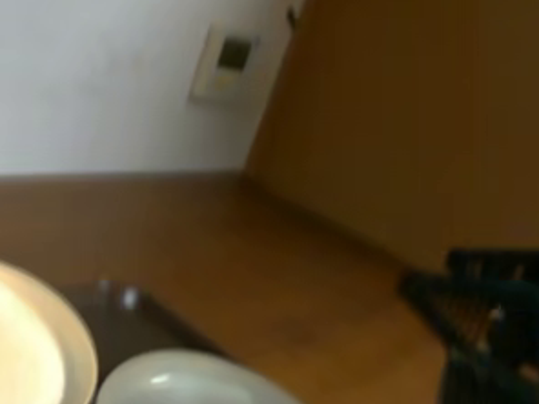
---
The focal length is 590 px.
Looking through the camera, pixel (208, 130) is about 107.0 cm away.
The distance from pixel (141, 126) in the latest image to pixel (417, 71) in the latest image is 46.2 cm.
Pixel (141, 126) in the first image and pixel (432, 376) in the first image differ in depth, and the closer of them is pixel (432, 376) in the first image.
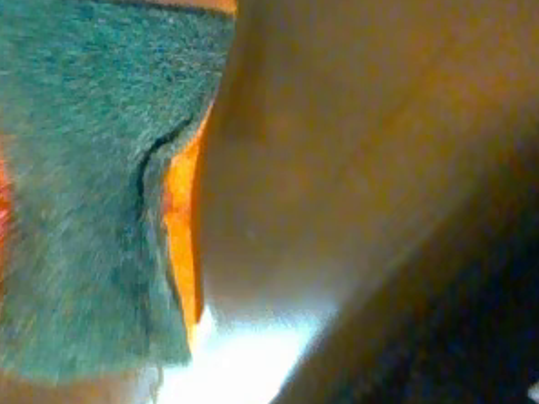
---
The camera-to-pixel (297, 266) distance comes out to 18.3 cm.
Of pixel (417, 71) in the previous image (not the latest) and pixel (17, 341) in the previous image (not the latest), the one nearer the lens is pixel (17, 341) in the previous image (not the latest).
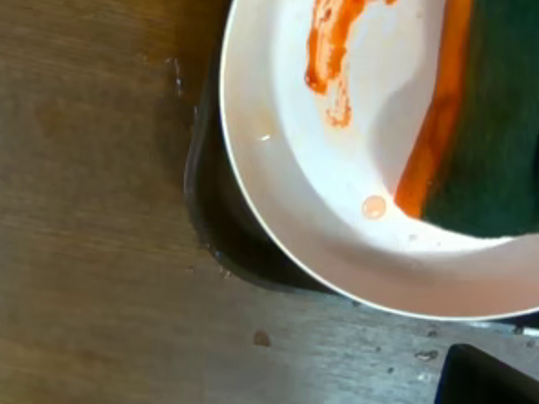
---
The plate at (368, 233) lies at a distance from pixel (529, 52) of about 8.9 cm.
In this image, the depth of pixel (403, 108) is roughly 23.7 cm.
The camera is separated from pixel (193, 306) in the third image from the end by 63.0 cm.
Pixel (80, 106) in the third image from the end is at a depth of 79.6 cm.
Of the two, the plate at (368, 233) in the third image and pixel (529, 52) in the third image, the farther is the plate at (368, 233) in the third image.
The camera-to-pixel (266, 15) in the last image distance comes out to 21.4 cm.
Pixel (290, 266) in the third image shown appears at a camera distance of 25.5 cm.
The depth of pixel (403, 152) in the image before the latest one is 17.5 cm.
